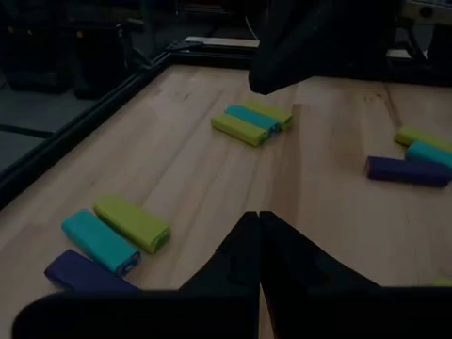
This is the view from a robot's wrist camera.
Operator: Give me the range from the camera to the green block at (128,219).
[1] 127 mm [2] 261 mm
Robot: 2
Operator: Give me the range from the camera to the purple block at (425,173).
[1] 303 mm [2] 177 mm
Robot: 1
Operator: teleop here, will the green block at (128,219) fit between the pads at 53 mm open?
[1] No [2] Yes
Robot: 2
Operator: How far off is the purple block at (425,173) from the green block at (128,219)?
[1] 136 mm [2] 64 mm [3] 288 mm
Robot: 3
